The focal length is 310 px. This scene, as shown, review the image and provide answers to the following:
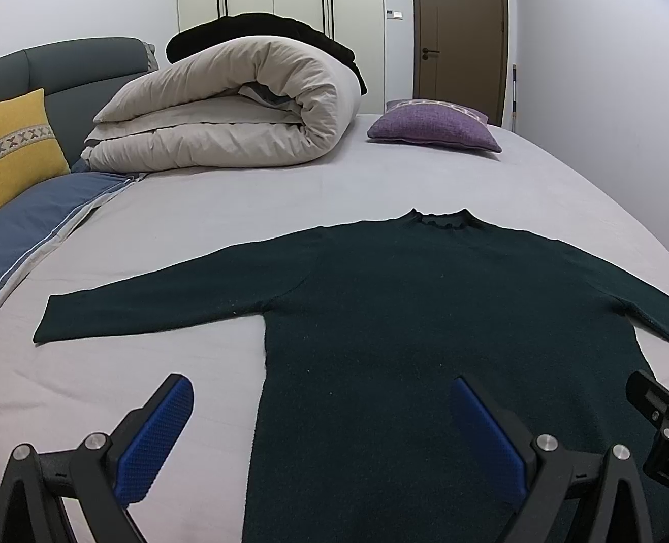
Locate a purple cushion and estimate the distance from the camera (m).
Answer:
(436, 129), 0.837 m

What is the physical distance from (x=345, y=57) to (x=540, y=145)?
176.9 centimetres

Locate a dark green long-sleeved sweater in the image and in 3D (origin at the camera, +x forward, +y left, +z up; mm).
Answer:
(421, 319), at (302, -87, -47)

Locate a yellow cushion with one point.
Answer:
(12, 146)

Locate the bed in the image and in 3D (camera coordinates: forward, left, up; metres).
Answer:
(228, 207), at (0.555, 0.198, 0.121)

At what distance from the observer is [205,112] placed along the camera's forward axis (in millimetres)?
716

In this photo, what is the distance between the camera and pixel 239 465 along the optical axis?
19.8 centimetres

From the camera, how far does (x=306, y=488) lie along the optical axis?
0.174m

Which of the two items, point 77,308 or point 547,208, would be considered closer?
point 77,308

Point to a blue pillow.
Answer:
(9, 253)

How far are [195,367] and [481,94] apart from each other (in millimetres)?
3010

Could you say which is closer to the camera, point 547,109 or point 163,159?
point 163,159

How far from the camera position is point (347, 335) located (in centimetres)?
29.1

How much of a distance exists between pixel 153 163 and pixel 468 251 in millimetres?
834

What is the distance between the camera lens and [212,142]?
70.3cm

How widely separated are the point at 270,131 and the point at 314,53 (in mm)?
228

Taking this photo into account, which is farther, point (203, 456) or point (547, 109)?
point (547, 109)

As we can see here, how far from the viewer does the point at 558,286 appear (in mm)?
331

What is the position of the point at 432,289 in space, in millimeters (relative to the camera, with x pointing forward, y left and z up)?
(334, -108, -19)

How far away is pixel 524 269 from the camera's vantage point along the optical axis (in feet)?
1.179

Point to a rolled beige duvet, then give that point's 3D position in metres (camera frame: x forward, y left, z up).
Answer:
[228,116], at (0.716, 0.273, 0.412)

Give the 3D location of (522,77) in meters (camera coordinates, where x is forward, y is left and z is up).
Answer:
(1.948, -1.635, 1.680)

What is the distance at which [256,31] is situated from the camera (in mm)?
693
